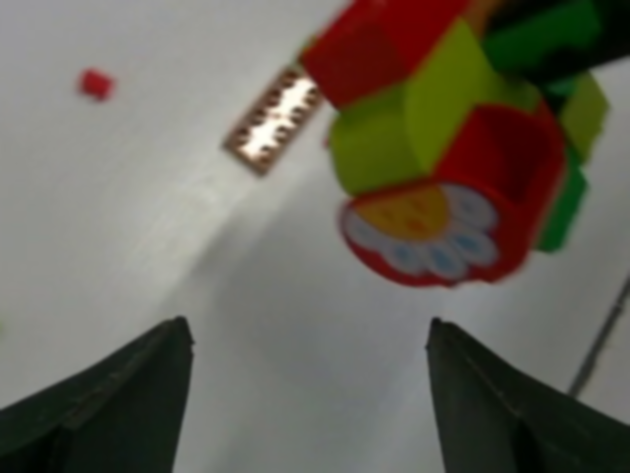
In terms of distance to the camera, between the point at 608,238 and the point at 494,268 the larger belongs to the point at 608,238.
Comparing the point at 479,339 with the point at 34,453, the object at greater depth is the point at 479,339.
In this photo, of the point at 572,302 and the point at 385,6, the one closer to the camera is the point at 385,6.
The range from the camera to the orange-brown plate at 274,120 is 371mm.
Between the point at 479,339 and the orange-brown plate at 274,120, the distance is 186mm.
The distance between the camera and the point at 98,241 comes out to 332mm.
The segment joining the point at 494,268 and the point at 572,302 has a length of 278mm.
